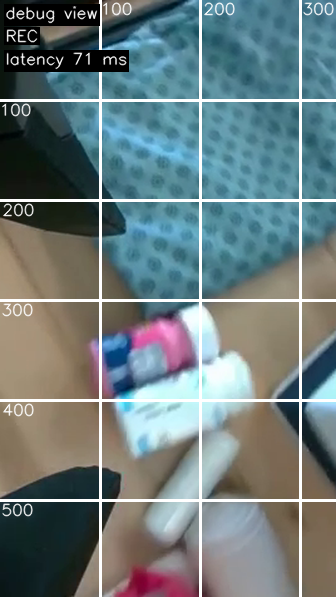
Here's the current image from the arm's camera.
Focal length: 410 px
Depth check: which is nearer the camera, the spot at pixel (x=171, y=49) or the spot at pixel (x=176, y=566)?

the spot at pixel (x=176, y=566)

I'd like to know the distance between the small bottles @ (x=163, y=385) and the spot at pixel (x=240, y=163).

174 mm

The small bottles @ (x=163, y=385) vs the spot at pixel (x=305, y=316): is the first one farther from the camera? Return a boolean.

false

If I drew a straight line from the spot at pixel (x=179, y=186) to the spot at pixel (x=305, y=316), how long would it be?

138 mm

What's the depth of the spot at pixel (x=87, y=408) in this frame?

278 mm

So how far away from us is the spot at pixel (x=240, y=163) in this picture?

305 mm

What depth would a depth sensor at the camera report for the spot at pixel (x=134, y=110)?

300 mm

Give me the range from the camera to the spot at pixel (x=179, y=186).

290 mm

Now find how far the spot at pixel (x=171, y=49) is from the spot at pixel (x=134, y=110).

60 mm

